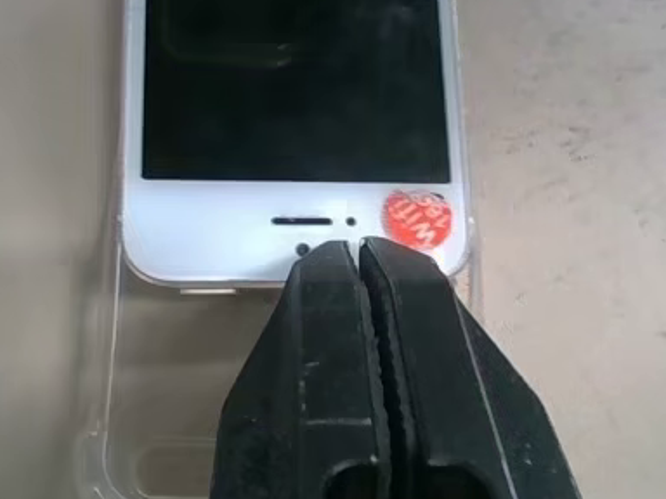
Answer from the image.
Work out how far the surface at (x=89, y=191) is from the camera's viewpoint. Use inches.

I'd say 4.5 inches.

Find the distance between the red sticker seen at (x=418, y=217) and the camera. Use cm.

I'd say 11.0 centimetres.

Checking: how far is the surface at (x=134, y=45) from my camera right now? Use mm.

The depth is 110 millimetres.

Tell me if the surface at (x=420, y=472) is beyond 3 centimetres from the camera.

Yes.

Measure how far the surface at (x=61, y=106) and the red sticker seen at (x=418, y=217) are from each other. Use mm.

About 66 millimetres apart.

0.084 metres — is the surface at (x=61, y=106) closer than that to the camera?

No.

